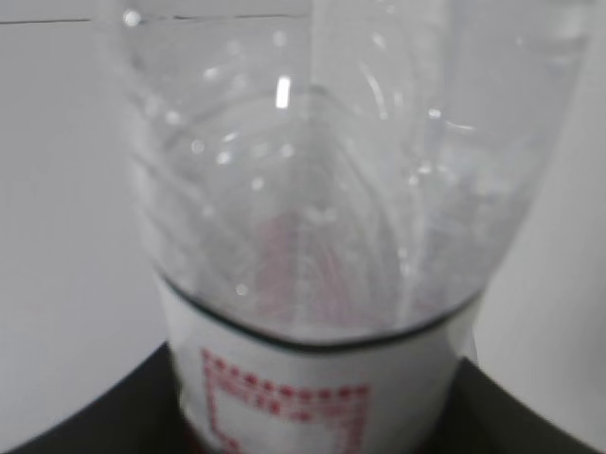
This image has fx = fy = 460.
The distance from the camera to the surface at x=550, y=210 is 26.2 cm.
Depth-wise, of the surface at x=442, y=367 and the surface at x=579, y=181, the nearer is the surface at x=442, y=367.
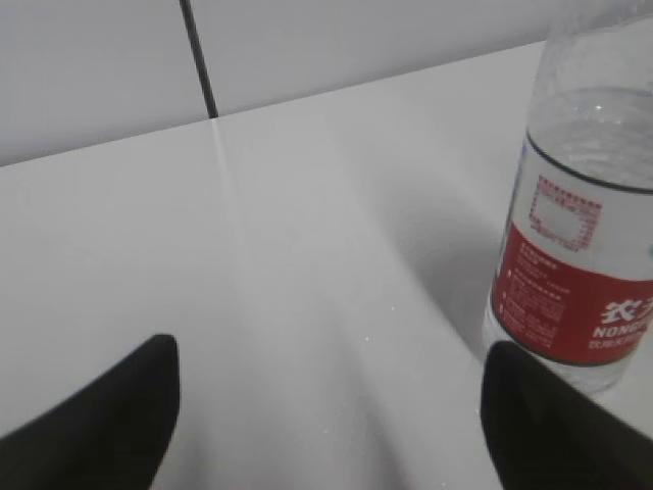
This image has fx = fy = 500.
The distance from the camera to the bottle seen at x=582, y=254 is 16.5 cm.
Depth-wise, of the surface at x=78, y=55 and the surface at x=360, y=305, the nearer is the surface at x=360, y=305.
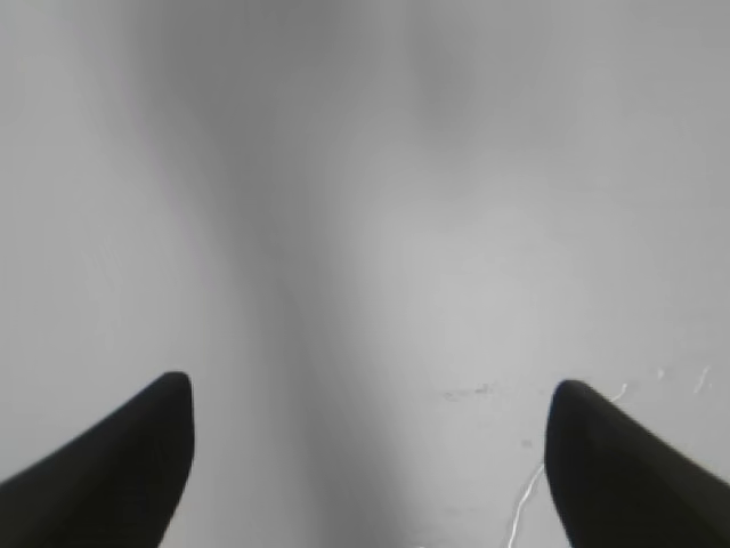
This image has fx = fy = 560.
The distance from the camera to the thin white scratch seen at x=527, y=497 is 25.6 cm.
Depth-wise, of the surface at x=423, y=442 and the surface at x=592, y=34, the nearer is the surface at x=592, y=34.
